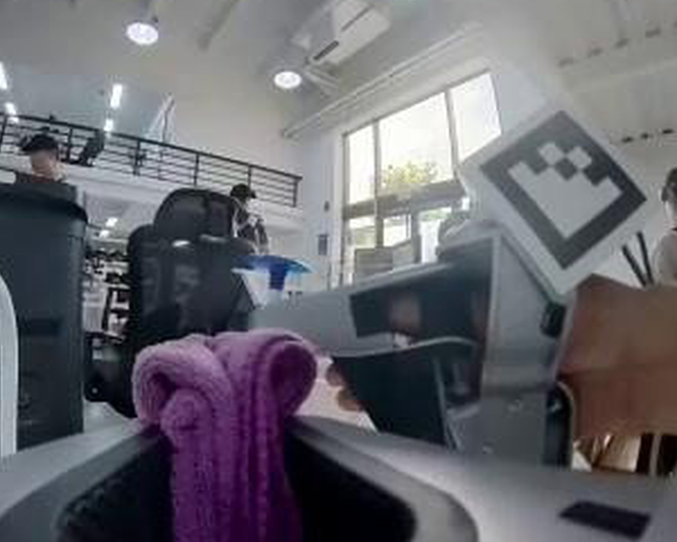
Prompt: Can you see whether the surface at (111, 457) or the surface at (278, 217) is farther from the camera?
Response: the surface at (278, 217)

Prompt: Estimate the camera's range to the surface at (46, 337).
Response: around 53.3 centimetres

Prompt: How do the surface at (190, 109) and the surface at (174, 193) compare, which is closer to the camera?
Response: the surface at (174, 193)

Prompt: Please estimate how far the surface at (46, 337) lies from the surface at (461, 25).
Response: around 570.1 centimetres

Prompt: What's the camera's distance to the surface at (461, 25)?
Response: around 429.9 centimetres

Prompt: How far is the surface at (39, 477) from where the picture was taken?
Response: around 4.8 centimetres

Prompt: how far apart the surface at (174, 193) and the surface at (111, 457)
Response: around 106.8 centimetres

